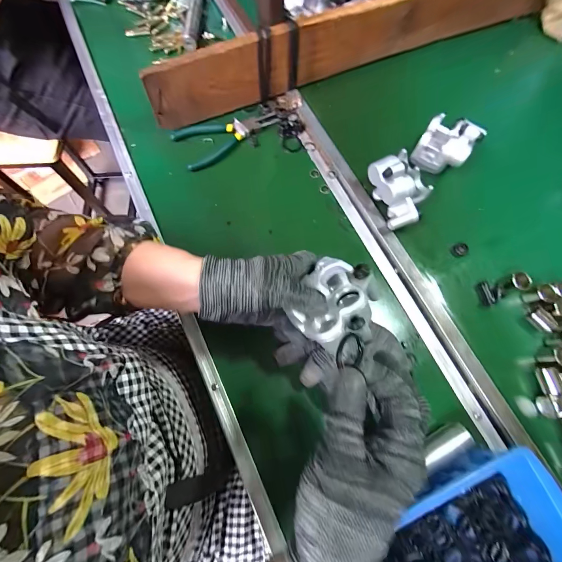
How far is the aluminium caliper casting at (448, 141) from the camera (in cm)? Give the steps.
Opposite edges: (465, 118), (431, 174)
Actual size ≈ 9.6 cm
Apparent size = √((465 − 431)² + (174 − 118)²) = 66 px
Focal length ≈ 300 px
Distance from the camera = focal length × actual size / apparent size = 300 × 9.6 / 66 = 43.6 cm
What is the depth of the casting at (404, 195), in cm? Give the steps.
Opposite edges: (385, 156), (417, 221)
Actual size ≈ 9.9 cm
Apparent size = √((417 − 385)² + (221 − 156)²) = 72 px
Distance from the camera = focal length × actual size / apparent size = 300 × 9.9 / 72 = 41.2 cm
